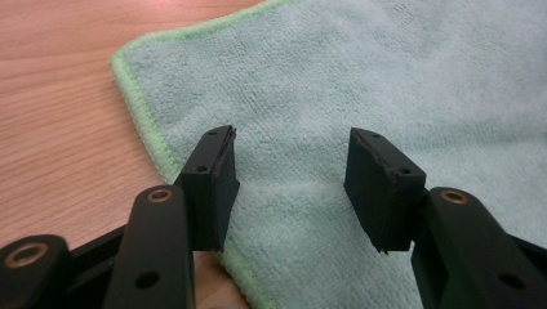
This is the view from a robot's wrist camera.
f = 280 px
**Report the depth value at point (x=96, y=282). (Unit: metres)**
0.060 metres

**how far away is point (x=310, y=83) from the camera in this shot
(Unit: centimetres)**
12.2 centimetres

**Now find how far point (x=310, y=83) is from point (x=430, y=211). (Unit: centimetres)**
7.6 centimetres

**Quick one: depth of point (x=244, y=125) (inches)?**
4.2 inches

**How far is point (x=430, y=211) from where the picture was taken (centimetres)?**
6.3 centimetres

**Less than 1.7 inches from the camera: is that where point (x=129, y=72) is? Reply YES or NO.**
NO

